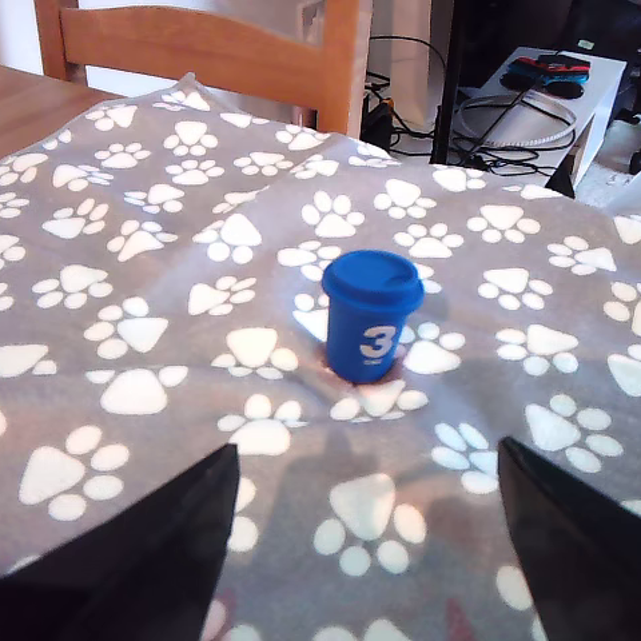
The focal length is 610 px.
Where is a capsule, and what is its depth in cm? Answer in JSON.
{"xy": [371, 319], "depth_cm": 20.2}
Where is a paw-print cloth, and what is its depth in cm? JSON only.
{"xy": [112, 322], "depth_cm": 24.9}
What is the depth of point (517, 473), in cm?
11.5
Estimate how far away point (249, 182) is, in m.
0.35
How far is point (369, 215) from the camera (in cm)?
31.9
